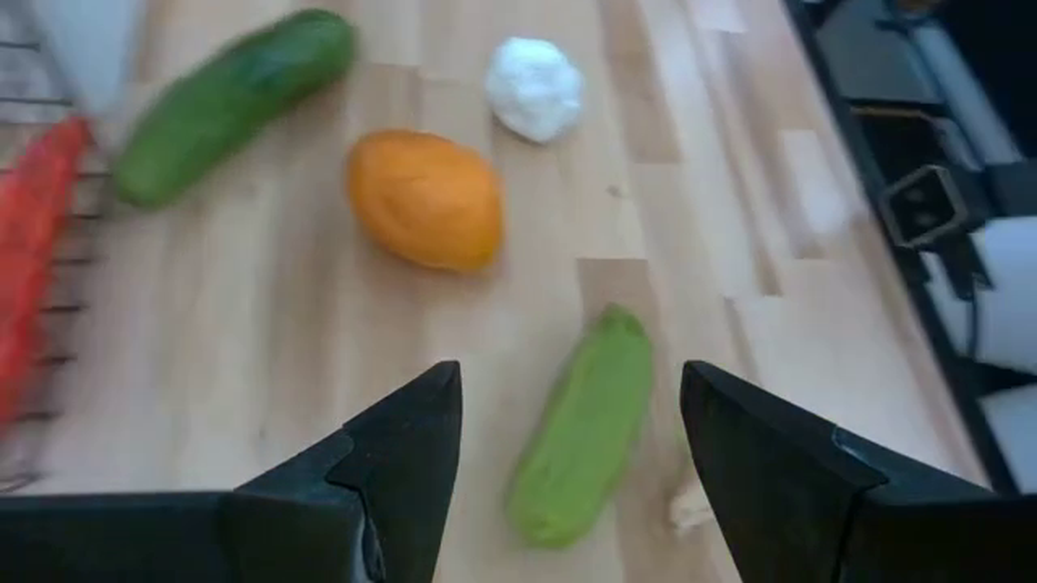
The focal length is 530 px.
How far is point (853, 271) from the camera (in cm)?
34.9
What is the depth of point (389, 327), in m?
0.271
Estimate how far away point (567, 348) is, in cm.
28.6
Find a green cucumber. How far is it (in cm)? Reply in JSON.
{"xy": [289, 59], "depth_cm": 28.9}
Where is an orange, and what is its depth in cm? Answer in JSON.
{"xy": [423, 183], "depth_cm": 24.2}
